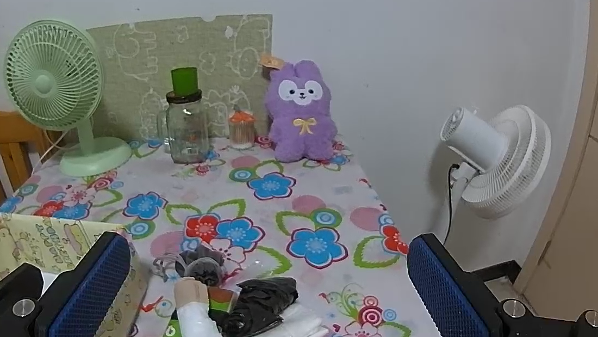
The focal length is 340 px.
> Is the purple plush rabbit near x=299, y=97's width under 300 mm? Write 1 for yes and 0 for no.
1
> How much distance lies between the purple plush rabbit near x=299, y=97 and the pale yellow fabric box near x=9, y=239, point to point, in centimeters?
About 56.7 cm
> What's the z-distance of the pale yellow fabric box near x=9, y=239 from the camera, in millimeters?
About 320 mm
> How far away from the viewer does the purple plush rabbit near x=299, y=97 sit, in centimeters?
About 66.9 cm
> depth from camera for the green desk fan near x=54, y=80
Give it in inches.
About 19.5 in
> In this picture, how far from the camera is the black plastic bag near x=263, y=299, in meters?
About 0.274 m
